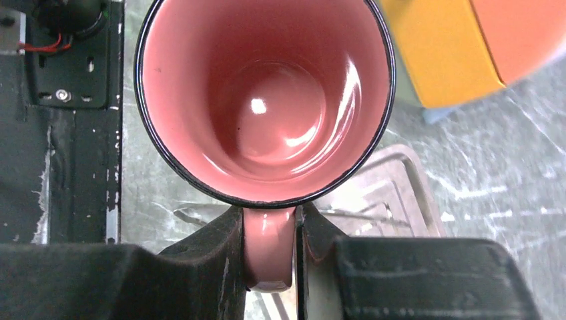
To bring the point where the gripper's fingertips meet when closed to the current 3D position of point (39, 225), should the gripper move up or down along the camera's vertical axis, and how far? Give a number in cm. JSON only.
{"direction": "down", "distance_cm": 4.5}

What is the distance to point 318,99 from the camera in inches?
5.89

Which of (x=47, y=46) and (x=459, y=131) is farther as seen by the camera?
(x=459, y=131)

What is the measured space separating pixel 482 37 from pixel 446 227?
0.937 ft

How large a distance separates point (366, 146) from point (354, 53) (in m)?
0.04

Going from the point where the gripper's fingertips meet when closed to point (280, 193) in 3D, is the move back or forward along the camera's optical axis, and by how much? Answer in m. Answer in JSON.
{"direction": "back", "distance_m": 0.044}

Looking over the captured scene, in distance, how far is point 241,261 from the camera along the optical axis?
0.09m

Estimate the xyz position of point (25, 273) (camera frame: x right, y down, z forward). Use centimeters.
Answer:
(-2.9, 1.3, 3.1)

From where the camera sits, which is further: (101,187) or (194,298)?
(101,187)

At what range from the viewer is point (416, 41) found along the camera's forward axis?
0.26 metres

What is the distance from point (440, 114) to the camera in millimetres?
406

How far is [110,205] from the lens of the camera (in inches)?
11.69

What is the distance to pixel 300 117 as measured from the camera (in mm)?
151

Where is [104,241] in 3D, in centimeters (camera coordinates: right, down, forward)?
(-18.8, 8.5, 29.4)

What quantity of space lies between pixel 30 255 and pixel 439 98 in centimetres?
30.1

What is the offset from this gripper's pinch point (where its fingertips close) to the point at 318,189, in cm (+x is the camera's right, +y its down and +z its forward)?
(1.6, -0.8, -4.8)

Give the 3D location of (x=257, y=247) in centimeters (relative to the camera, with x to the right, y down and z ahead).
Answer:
(-1.1, 3.3, 10.6)

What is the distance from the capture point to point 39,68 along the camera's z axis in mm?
282

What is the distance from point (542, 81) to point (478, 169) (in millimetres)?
205

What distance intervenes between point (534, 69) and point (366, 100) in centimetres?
17.6

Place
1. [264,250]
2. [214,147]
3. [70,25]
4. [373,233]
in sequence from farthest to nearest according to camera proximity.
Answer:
[373,233], [70,25], [214,147], [264,250]

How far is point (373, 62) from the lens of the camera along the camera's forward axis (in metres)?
0.11

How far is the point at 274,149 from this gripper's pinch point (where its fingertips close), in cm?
2.4

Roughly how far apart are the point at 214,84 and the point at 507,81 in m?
0.22

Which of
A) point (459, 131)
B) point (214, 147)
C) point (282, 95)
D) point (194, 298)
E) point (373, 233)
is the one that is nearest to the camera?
point (194, 298)

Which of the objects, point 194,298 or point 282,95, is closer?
point 194,298

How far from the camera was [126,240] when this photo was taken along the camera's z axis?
0.987 feet
